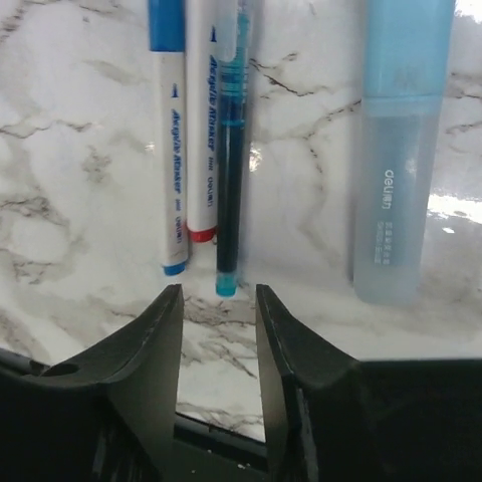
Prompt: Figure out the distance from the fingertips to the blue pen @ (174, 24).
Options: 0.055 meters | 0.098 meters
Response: 0.098 meters

